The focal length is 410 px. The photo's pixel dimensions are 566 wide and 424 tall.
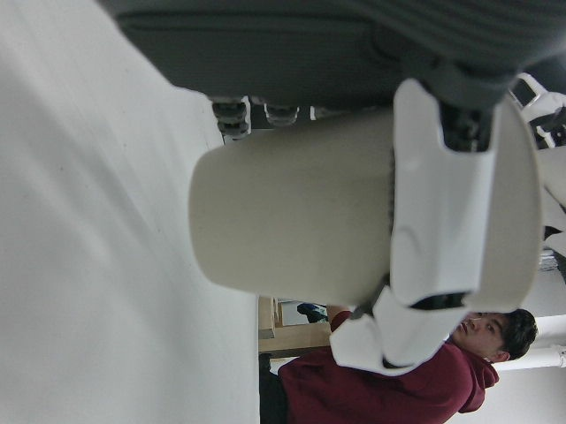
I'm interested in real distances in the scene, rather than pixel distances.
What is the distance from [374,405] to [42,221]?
1.13 metres

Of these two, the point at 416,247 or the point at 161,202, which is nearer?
the point at 416,247

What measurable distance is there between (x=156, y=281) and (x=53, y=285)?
0.15 metres

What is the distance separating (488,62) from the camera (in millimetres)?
63

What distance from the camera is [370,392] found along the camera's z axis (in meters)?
1.15

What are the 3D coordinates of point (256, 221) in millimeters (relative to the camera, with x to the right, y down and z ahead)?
(-8, 3, 119)

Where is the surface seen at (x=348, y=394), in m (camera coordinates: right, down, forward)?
(0.181, 0.524, 1.162)

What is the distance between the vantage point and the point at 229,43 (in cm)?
7.8

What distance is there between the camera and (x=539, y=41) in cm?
6.0

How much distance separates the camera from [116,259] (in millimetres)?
290

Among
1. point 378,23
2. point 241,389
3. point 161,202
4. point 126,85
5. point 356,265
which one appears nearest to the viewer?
point 378,23

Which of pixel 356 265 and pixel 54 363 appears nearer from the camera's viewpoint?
pixel 356 265

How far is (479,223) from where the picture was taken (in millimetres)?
80

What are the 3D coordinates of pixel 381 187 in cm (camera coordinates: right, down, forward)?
(2.5, -0.6, 10.5)

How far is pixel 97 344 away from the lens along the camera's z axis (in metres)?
0.26

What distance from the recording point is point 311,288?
119mm

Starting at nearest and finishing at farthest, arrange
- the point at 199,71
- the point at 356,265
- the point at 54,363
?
the point at 199,71
the point at 356,265
the point at 54,363

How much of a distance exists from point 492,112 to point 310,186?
50mm

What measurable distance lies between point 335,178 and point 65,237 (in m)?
0.18

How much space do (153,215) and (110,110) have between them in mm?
107

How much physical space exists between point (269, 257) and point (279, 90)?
0.158 ft

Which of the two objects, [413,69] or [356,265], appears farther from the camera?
[356,265]

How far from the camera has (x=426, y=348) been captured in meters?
0.10
